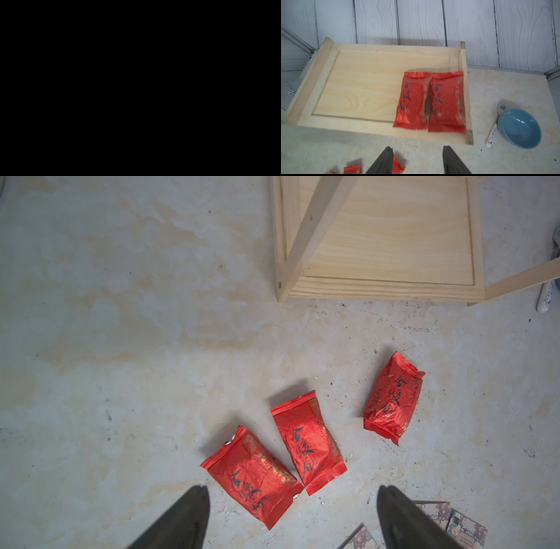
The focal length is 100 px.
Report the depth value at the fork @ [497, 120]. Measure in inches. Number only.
14.2
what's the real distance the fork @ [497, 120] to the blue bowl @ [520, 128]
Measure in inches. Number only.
2.9
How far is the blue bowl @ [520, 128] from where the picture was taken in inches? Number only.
13.4
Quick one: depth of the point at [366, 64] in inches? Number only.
8.7
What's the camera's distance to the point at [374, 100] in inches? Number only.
7.5
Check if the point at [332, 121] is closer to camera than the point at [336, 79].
yep
